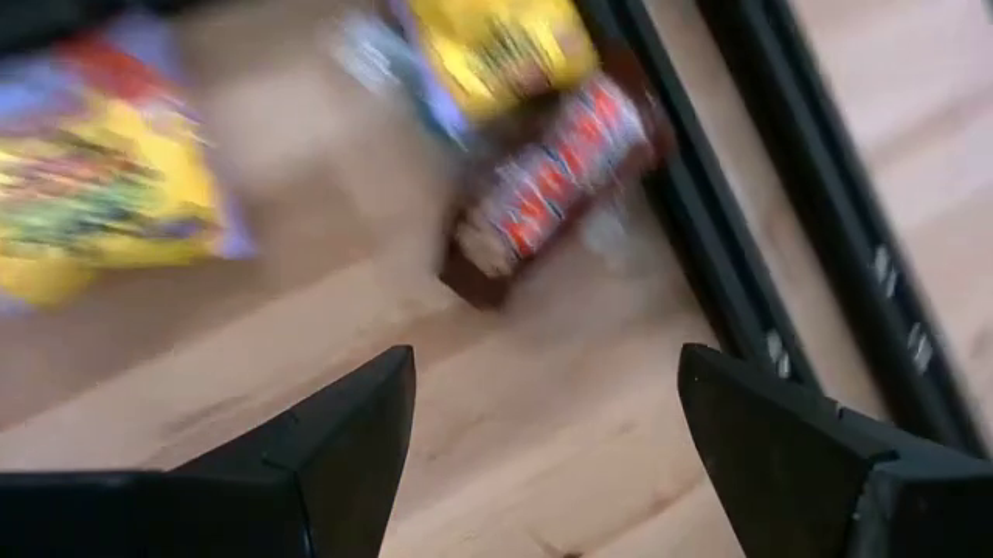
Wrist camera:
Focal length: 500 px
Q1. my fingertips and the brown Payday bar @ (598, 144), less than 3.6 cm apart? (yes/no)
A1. no

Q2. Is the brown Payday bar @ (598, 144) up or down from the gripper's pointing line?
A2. It's up in the gripper's frame.

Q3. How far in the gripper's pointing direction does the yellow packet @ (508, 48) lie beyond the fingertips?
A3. 7.5 cm ahead.

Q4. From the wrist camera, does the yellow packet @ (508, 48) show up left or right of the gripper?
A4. Going by the photo, left.

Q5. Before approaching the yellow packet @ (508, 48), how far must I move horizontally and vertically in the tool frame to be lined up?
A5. The gripper should go 1.0 cm to the left and 6.8 cm up.

